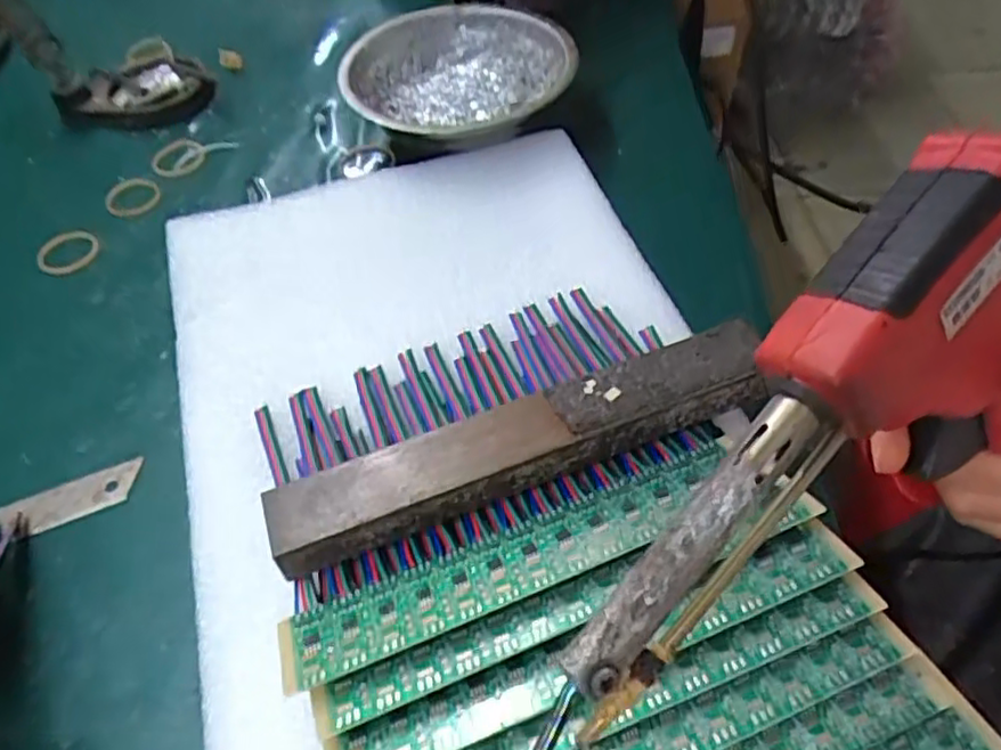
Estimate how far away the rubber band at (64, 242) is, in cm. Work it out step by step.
Opposite edges: (37, 266), (98, 238)
Real span: about 3.6 cm
Span in pixels = sqrt((98 - 37)^2 + (266 - 238)^2) = 67 px
Focal length: about 750 px
Distance from the camera = focal length * real span / span in pixels = 750 * 3.6 / 67 = 40.3 cm
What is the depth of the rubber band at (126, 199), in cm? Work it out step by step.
Opposite edges: (104, 197), (161, 197)
Real span: about 3.3 cm
Span in pixels = 161 - 104 = 57 px
Distance from the camera = focal length * real span / span in pixels = 750 * 3.3 / 57 = 43.4 cm
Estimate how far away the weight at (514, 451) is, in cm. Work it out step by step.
Opposite edges: (267, 539), (752, 355)
Real span: about 18.5 cm
Span in pixels = sqrt((752 - 267)^2 + (539 - 355)^2) = 519 px
Distance from the camera = focal length * real span / span in pixels = 750 * 18.5 / 519 = 26.7 cm
